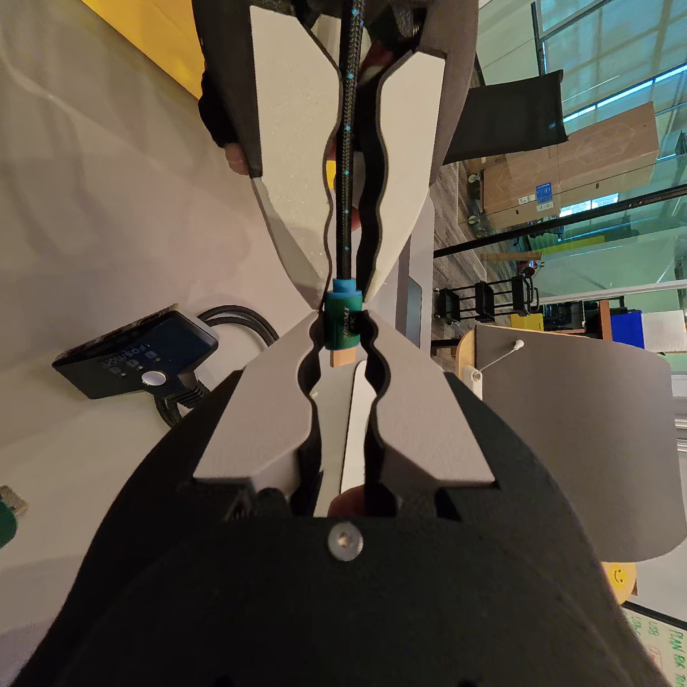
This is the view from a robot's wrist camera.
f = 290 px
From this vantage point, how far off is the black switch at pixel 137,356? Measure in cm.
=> The camera is 18.8 cm from the black switch at pixel 137,356.
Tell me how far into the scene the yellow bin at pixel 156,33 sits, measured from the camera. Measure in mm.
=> Its depth is about 230 mm.
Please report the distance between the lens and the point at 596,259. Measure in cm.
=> Depth: 397.4 cm.
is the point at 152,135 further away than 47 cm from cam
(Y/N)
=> N
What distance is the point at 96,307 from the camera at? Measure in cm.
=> 21.5 cm, roughly.
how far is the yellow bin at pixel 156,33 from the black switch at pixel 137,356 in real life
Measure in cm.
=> 26.0 cm or so.
